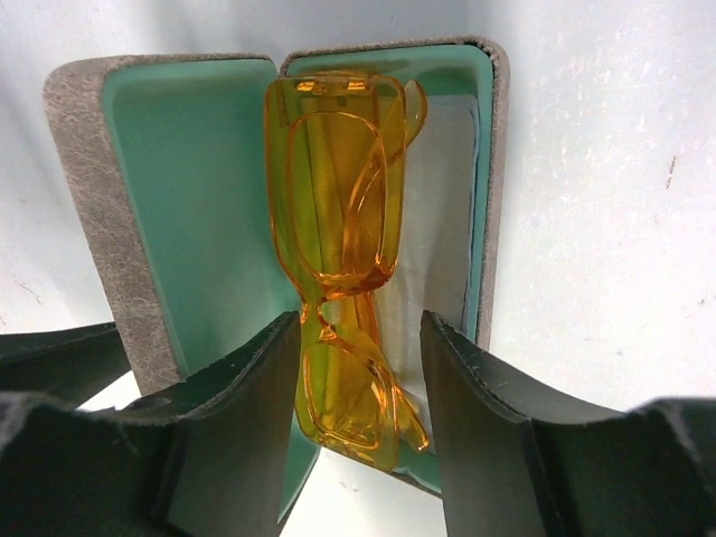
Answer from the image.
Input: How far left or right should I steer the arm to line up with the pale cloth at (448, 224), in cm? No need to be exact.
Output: 3 centimetres to the right
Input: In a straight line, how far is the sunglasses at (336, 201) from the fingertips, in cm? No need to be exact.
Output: 4 centimetres
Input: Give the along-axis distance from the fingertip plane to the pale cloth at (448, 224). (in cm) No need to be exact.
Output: 2 centimetres
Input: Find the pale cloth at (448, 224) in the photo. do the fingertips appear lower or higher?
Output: lower
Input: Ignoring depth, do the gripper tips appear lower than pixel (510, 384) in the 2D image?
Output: no
